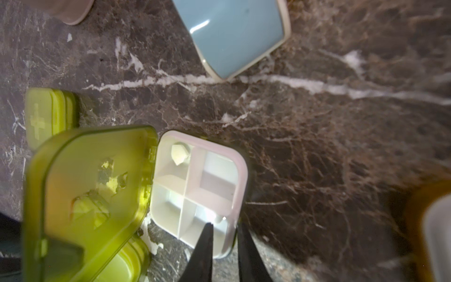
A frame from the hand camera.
For a two-finger grasp, how wide is the pale pill?
=> 1.2 cm
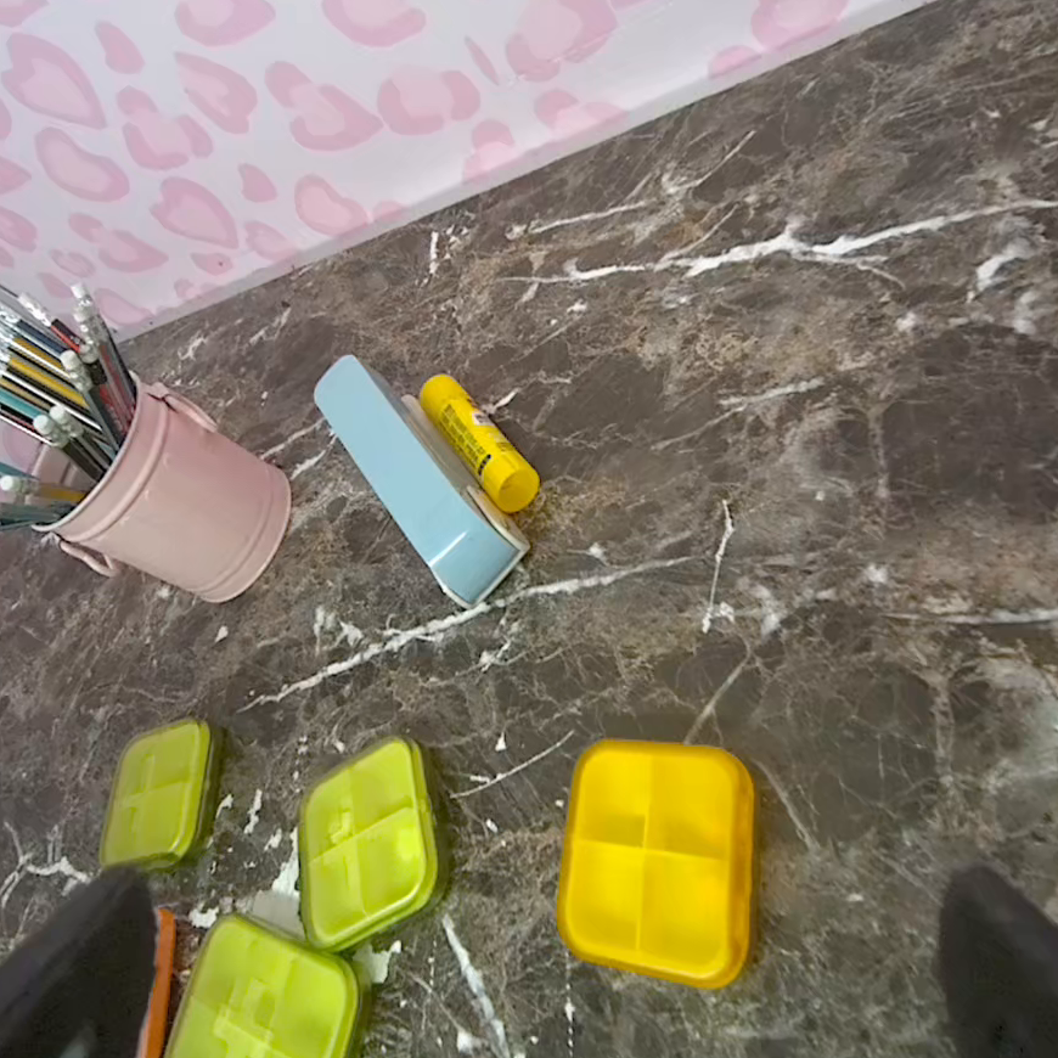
For a two-finger grasp, how wide is the amber box?
A: 7.1 cm
B: 4.7 cm
=> A: 7.1 cm
